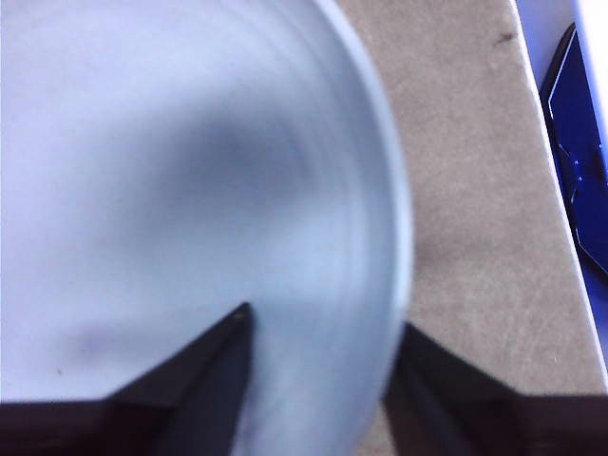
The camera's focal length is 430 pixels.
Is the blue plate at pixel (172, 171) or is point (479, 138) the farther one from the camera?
point (479, 138)
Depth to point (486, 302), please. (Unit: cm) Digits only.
27
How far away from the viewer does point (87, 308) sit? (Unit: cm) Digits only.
15
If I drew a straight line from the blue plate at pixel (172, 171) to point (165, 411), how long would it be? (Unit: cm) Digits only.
8
